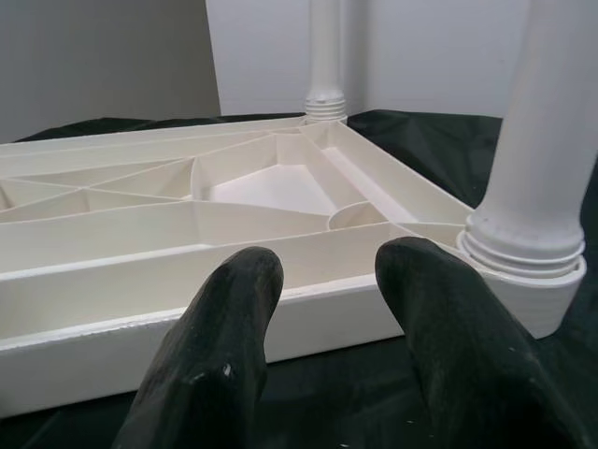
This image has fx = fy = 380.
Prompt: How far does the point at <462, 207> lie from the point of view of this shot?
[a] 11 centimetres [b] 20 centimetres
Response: [b] 20 centimetres

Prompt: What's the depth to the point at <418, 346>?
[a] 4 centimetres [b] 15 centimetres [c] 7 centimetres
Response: [c] 7 centimetres

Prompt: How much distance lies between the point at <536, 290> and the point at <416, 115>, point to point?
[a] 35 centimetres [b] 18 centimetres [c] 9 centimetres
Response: [a] 35 centimetres

